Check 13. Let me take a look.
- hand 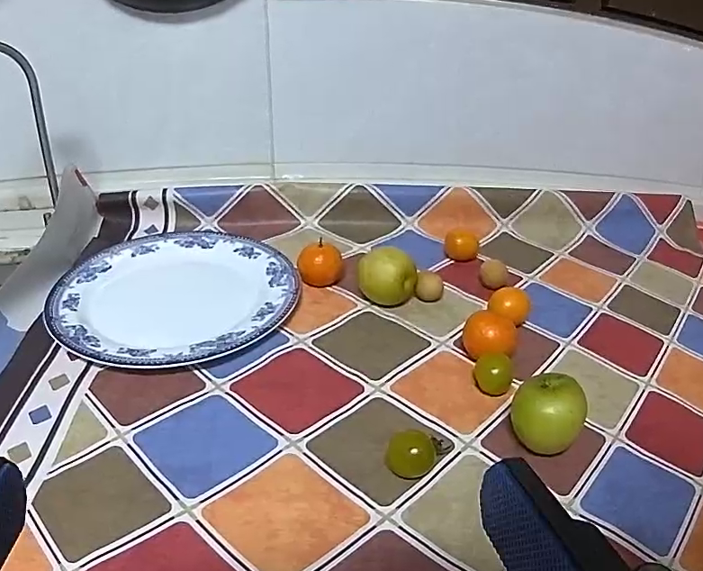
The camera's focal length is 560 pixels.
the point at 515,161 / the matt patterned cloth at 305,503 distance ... 48.0 cm.
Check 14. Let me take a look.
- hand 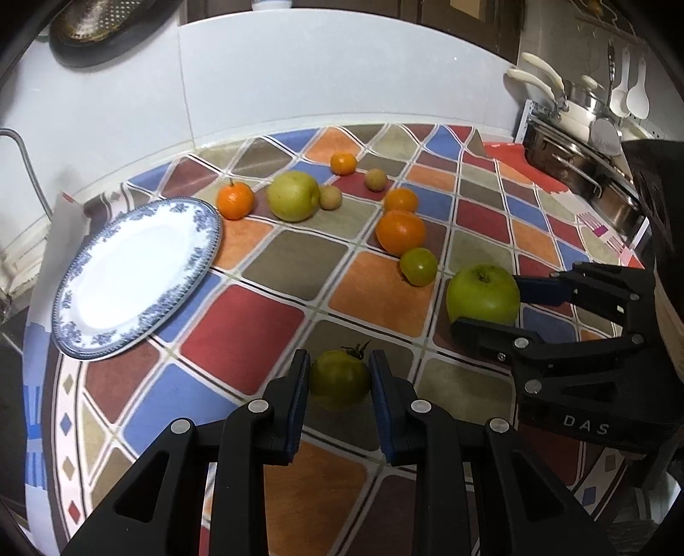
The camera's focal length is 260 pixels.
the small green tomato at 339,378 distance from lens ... 10.3 cm.
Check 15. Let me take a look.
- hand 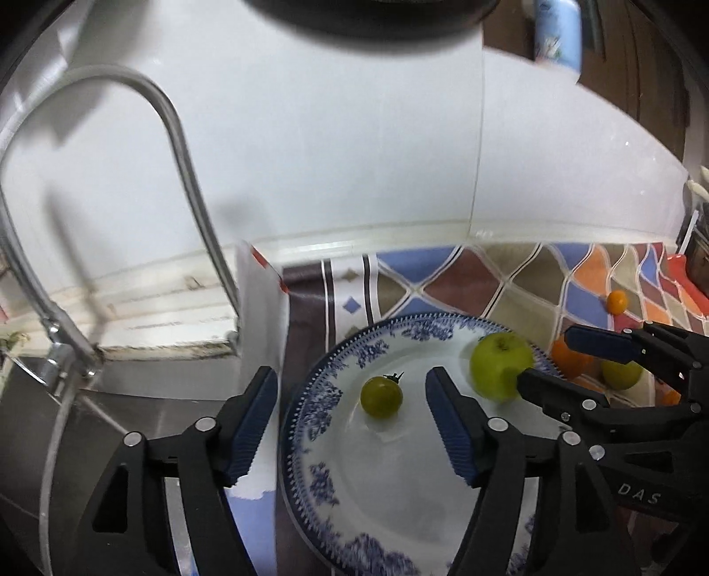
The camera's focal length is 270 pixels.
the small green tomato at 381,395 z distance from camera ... 16.7 cm.
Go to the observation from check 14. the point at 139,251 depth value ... 21.7 cm.
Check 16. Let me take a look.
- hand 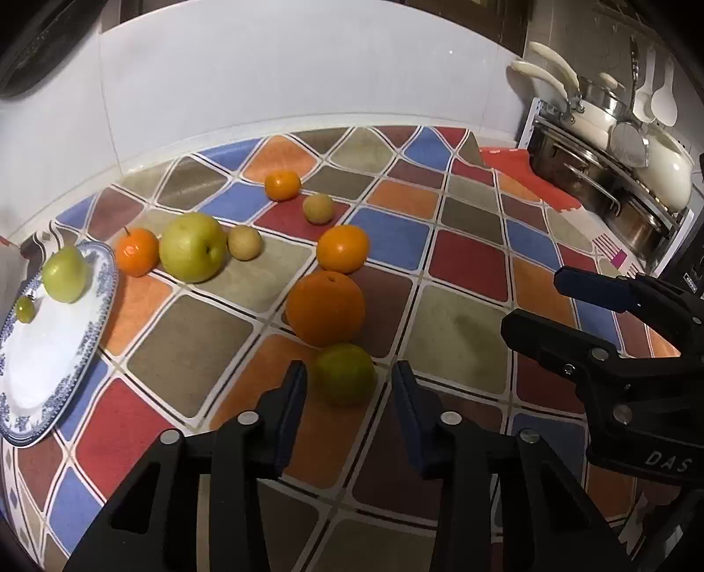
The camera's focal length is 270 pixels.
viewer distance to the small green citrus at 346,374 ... 11.9 cm.
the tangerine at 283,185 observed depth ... 23.4 cm.
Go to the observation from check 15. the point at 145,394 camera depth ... 21.4 cm.
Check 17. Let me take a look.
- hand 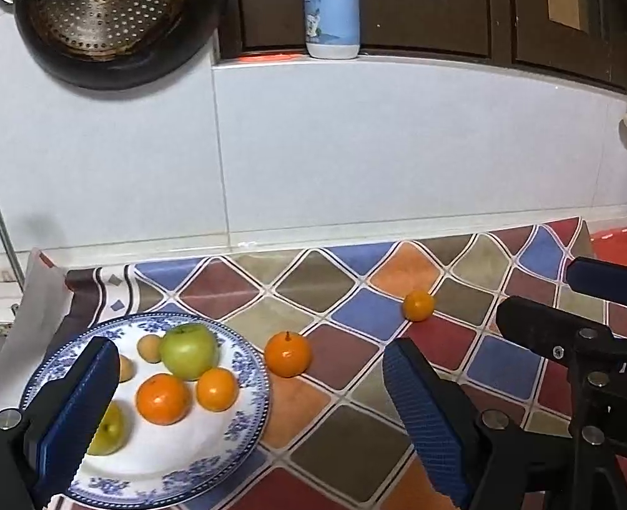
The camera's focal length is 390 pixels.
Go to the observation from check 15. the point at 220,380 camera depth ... 23.1 cm.
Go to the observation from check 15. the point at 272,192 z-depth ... 22.8 cm.
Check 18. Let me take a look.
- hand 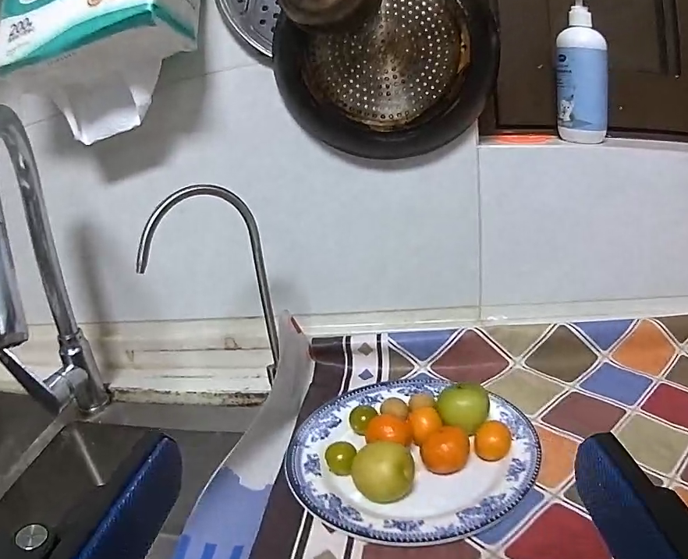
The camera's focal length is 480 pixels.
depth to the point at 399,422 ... 40.0 cm.
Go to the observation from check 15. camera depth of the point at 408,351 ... 21.3 cm.
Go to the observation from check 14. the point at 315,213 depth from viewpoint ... 25.8 cm.
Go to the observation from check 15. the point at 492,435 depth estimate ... 6.9 cm.
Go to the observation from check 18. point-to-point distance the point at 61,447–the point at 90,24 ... 46.9 cm.
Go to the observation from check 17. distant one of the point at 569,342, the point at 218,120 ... The point at 218,120.
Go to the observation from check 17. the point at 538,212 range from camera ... 50.3 cm.
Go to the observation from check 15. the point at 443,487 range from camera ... 13.5 cm.
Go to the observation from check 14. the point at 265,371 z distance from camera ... 15.0 cm.
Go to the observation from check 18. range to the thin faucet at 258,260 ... 46.0 cm.
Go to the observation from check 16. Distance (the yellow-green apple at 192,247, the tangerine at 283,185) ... 11.9 cm.
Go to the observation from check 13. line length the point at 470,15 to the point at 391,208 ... 23.2 cm.
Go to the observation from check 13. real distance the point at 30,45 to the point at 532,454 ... 62.8 cm.
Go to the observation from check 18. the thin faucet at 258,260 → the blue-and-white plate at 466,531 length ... 30.4 cm.
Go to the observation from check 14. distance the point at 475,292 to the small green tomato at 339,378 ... 9.3 cm.
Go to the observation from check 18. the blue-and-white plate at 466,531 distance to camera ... 29.8 cm.
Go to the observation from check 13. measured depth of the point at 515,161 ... 62.4 cm.
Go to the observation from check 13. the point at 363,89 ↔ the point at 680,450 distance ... 45.8 cm.
